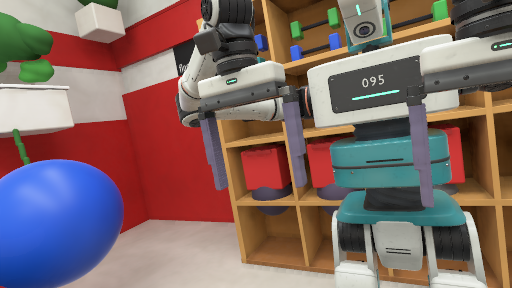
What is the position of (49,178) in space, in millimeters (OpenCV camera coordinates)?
(-1128, 188, 1426)

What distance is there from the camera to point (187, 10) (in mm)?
2973

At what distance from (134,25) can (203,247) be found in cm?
287.5

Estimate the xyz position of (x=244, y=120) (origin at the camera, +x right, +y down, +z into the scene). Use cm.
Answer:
(-9.2, -18.8, 209.0)

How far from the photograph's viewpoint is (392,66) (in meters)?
0.587

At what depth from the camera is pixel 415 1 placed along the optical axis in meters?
1.717

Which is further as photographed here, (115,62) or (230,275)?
(115,62)

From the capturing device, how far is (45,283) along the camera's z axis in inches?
54.41

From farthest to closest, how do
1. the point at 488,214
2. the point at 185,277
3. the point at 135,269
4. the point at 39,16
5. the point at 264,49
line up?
the point at 39,16 > the point at 135,269 > the point at 185,277 > the point at 264,49 > the point at 488,214

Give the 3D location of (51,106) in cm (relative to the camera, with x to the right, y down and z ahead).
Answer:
(-184.6, -33.9, 235.7)

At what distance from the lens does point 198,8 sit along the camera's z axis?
2902 millimetres

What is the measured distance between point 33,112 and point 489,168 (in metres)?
3.272

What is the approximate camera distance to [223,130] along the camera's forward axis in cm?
208.8

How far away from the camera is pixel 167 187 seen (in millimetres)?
3577

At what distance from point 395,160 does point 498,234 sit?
127.9 cm

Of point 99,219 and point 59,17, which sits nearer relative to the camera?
point 99,219

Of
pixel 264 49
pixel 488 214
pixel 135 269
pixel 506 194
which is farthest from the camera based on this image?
pixel 135 269

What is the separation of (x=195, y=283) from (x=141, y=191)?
2.182m

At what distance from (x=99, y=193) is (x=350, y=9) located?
1.607 metres

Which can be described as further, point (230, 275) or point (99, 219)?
point (230, 275)

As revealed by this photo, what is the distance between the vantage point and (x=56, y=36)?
3.048 m

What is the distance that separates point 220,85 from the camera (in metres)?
0.382

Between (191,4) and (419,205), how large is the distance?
120.10 inches
